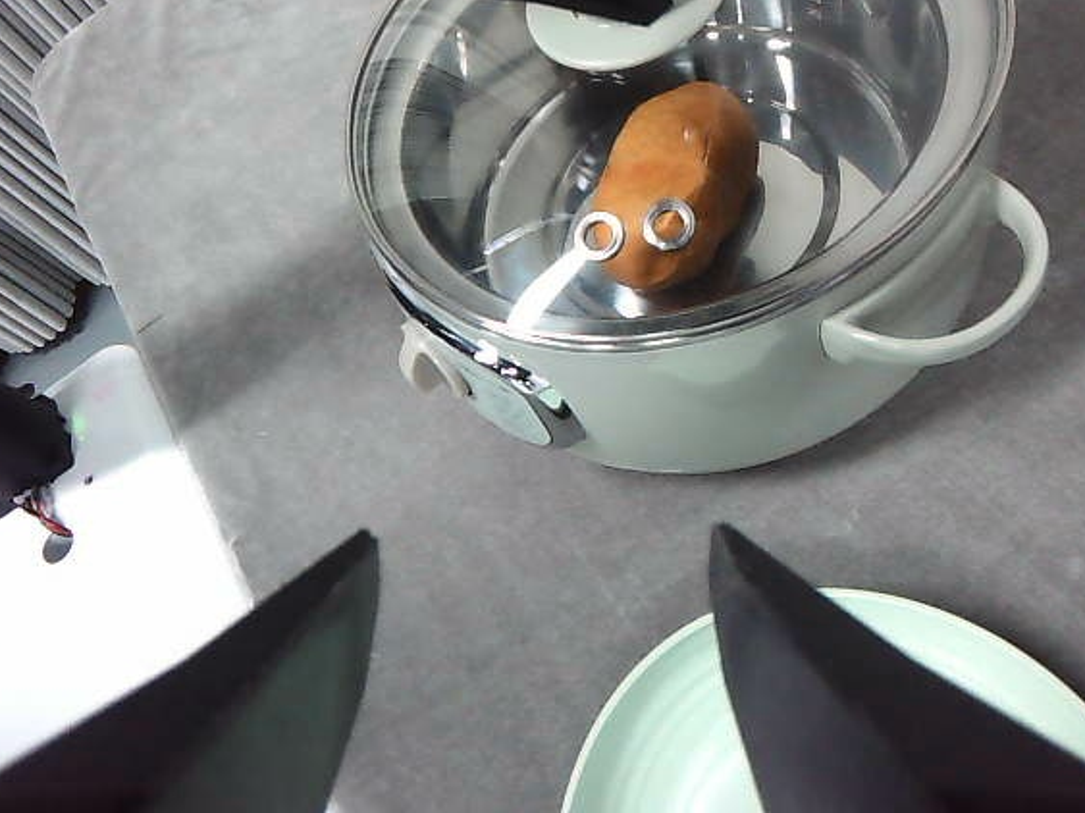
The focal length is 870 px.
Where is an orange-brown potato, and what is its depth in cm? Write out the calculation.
Location: (688, 143)
Edges: (635, 287), (714, 84)
Span in the image = √((714 - 635)² + (287 - 84)²) = 218 px
Real span ≈ 8.9 cm
Distance from the camera = focal length × real span / span in the image = 870 × 8.9 / 218 = 35.5 cm
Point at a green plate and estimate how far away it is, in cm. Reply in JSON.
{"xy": [663, 746], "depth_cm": 33.3}
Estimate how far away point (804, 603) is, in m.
0.101
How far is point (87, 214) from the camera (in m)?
0.597
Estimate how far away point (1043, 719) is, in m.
0.293
